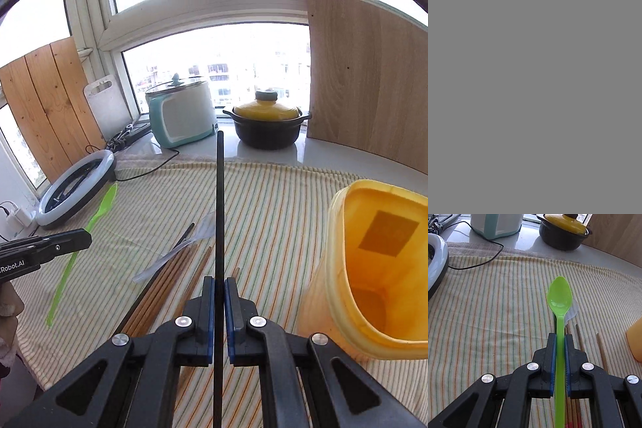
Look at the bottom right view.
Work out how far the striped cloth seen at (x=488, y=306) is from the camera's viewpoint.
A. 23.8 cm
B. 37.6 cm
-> A
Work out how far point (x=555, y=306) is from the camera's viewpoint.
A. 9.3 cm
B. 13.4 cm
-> B
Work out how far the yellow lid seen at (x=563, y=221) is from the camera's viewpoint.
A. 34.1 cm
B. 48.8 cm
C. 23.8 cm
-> A
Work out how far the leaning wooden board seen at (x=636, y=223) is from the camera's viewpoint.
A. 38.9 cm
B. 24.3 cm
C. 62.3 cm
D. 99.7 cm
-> A
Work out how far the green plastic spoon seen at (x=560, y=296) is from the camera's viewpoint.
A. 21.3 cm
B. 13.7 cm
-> B
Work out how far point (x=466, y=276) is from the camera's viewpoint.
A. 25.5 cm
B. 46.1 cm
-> A
